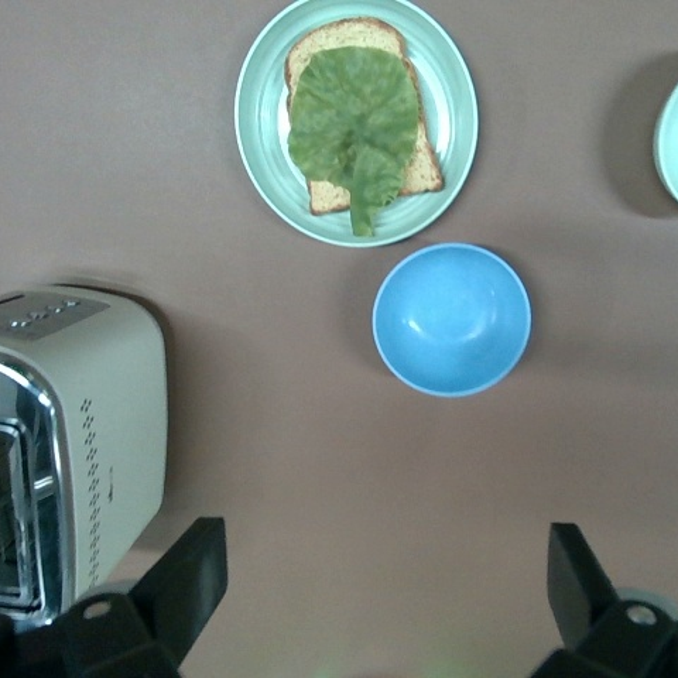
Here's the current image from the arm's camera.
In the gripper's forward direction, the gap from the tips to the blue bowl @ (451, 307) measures 35.4 centimeters.
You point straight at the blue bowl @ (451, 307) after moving 3.6 centimeters to the right and 6.7 centimeters up.
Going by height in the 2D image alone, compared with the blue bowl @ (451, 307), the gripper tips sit lower.
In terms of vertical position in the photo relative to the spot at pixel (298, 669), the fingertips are further up.
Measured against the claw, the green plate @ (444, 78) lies right.
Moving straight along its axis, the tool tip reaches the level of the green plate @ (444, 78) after 30.9 centimeters.
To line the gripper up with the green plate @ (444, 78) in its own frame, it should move 2.8 centimeters to the right and 25.6 centimeters up.
